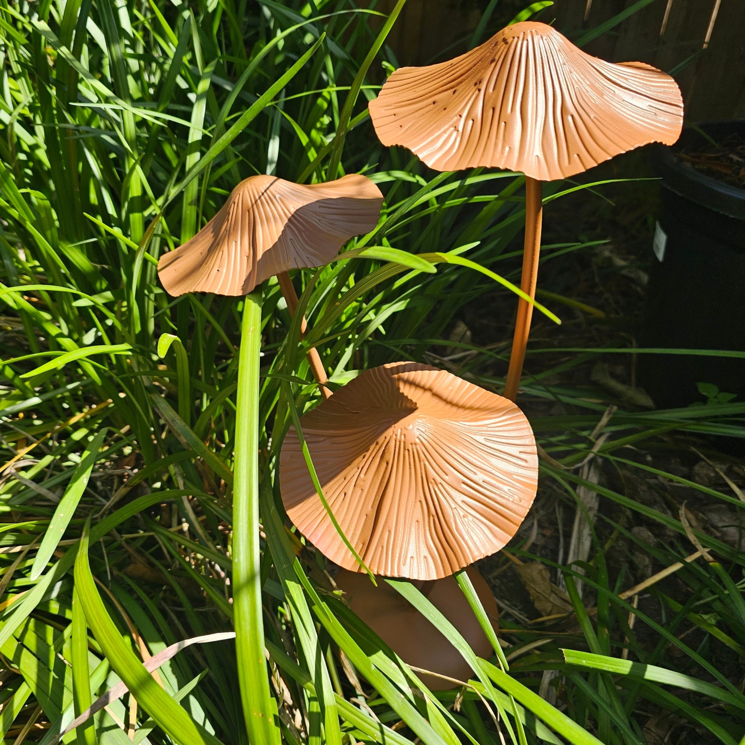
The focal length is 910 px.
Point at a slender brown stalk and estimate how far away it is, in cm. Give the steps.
Position in the image: (526, 283)
Endpoints: (513, 399), (537, 180)
Span in pixels = sqrt((537 - 513)^2 + (399 - 180)^2) = 220 px
Actual span: about 13.2 cm
Distance = focal length * actual span / span in pixels = 910 * 13.2 / 220 = 54.6 cm
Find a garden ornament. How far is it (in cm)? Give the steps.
Position in the image: (526, 122)
Endpoints: (378, 134), (681, 110)
Span in pixels = sqrt((681 - 378)^2 + (134 - 110)^2) = 304 px
Actual span: about 16.1 cm
Distance = focal length * actual span / span in pixels = 910 * 16.1 / 304 = 48.2 cm
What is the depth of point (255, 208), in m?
0.547
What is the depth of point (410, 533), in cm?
50.2
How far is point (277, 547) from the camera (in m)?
0.568
